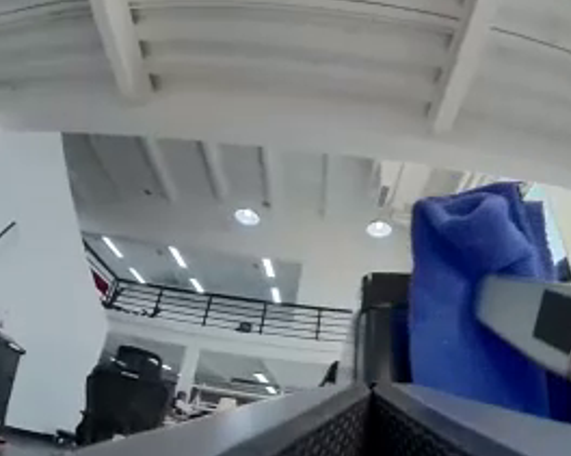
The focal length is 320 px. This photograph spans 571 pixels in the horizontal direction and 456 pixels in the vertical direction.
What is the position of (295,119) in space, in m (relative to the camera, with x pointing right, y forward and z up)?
(0.044, 1.962, 0.659)

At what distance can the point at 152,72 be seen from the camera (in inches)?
82.26

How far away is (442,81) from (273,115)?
103.2 centimetres

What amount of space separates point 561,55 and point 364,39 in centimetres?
117.8

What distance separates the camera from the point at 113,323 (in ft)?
18.575

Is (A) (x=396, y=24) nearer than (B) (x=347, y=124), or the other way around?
(A) (x=396, y=24)

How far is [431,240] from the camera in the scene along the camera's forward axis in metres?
0.151

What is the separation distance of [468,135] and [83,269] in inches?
214.22

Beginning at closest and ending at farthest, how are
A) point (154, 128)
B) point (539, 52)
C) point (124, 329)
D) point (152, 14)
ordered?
point (539, 52) → point (152, 14) → point (154, 128) → point (124, 329)

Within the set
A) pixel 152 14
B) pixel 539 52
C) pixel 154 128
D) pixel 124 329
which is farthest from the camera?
pixel 124 329

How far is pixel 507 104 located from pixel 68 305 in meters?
5.715

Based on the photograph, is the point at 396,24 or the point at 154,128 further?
the point at 154,128

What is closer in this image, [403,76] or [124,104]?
[403,76]

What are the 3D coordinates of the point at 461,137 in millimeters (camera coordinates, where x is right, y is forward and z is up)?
(1087, 1813, 588)

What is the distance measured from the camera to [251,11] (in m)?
1.658

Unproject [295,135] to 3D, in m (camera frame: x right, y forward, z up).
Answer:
(0.047, 1.959, 0.562)

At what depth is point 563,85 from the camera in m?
1.455

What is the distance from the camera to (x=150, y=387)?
186.1 cm

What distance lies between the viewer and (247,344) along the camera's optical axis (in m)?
4.960

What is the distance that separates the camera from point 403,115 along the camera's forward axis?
74.81 inches

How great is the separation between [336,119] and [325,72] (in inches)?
11.76

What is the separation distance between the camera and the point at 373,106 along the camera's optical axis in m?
1.945

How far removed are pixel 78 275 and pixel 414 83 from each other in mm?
5199
